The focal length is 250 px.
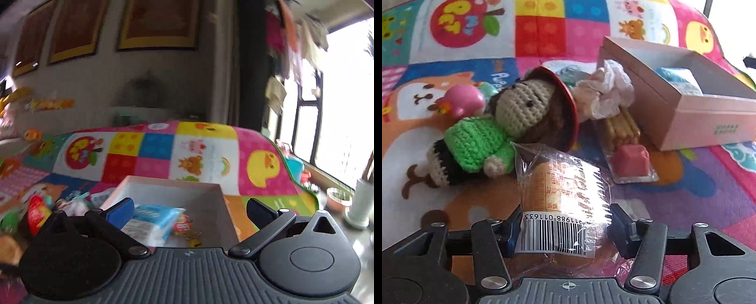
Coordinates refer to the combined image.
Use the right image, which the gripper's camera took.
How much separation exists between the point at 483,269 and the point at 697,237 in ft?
0.247

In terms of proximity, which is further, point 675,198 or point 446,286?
point 675,198

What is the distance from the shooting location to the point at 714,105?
240 millimetres

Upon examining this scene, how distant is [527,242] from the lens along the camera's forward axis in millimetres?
108

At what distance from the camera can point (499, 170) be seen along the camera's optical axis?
17.3cm

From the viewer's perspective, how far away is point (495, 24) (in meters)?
0.420

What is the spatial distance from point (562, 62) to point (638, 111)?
198mm

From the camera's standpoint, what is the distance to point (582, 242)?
0.357 feet

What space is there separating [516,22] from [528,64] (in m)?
0.107

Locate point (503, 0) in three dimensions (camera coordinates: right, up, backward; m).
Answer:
(-0.129, 0.298, -0.426)

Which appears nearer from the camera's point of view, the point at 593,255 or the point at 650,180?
the point at 593,255

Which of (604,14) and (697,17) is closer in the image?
(604,14)

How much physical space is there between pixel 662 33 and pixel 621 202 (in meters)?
0.499

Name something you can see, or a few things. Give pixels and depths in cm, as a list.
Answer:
- mat (736, 195): 21.9 cm
- open pink box (713, 124): 25.8 cm
- pink block (630, 158): 21.9 cm
- blue tissue pack (679, 79): 30.0 cm
- crocheted doll (506, 121): 19.2 cm
- wrapped bread roll (564, 192): 12.8 cm

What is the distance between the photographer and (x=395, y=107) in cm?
26.6

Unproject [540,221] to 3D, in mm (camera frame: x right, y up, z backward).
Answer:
(-13, -32, -113)

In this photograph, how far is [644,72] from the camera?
26.9cm

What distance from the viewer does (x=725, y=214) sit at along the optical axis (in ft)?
0.649
